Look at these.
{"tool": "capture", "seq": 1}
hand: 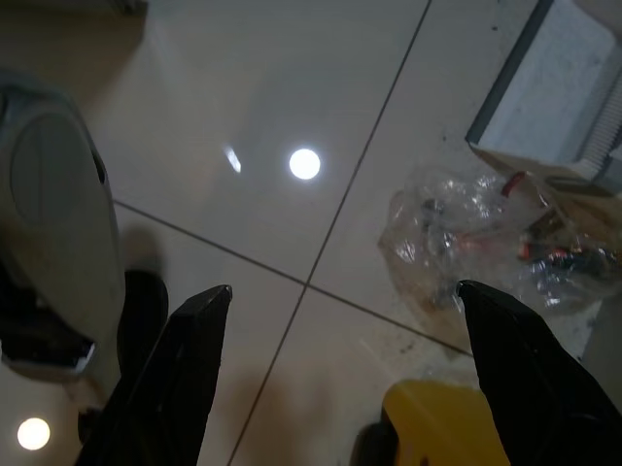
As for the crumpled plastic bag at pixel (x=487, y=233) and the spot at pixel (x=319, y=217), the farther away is the spot at pixel (x=319, y=217).
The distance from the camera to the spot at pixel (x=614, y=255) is 0.422m.
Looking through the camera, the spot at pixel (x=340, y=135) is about 0.496m away.
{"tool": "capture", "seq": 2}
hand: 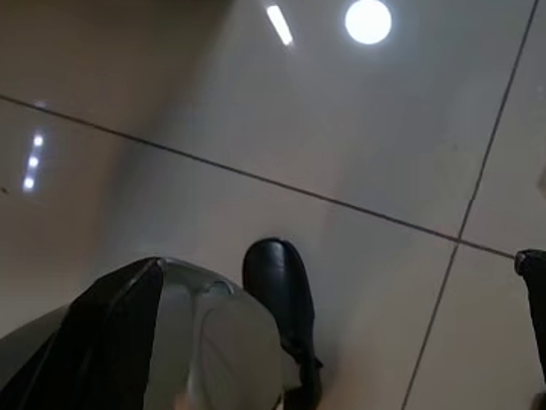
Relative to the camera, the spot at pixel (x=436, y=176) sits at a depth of 0.623m.
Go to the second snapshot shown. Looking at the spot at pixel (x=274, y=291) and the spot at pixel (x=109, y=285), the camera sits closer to the spot at pixel (x=109, y=285).
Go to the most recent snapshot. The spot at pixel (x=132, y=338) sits 0.099m from the camera.
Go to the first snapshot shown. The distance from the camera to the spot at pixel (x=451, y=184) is 0.445m.
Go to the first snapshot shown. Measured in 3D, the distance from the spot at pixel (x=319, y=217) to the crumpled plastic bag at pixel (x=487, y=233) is 0.195m.
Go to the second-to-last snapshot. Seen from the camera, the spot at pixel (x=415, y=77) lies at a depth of 0.493m.
